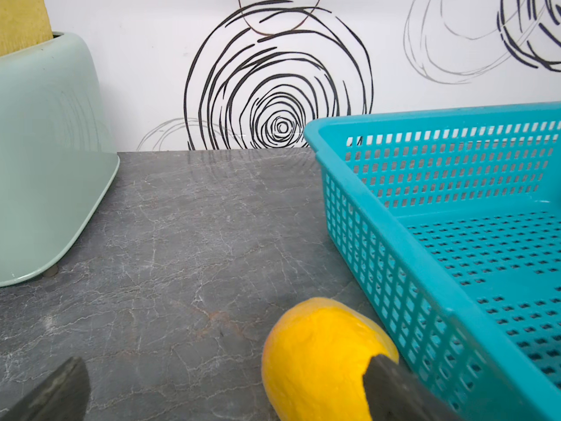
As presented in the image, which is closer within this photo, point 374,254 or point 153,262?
point 374,254

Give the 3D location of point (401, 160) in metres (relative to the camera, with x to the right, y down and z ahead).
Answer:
(0.121, -0.049, 0.333)

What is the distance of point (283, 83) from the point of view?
0.475 meters

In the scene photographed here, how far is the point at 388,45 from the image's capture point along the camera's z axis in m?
0.483

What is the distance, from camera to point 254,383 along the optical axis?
0.204m

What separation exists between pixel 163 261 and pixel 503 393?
0.243 metres

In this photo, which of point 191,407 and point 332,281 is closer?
point 191,407

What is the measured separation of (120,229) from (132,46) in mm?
266

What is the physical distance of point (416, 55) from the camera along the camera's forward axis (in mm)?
501

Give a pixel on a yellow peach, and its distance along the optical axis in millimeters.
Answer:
(317, 377), 147 millimeters

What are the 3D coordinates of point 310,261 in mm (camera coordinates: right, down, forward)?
(26, 46, 297)

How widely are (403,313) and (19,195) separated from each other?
285 millimetres

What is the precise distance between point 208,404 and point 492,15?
23.98 inches

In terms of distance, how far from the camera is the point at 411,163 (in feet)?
1.110

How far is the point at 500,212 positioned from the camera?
1.282ft

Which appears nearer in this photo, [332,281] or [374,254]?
[374,254]

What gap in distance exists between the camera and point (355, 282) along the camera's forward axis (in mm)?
283

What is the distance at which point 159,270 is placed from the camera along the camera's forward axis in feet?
0.866
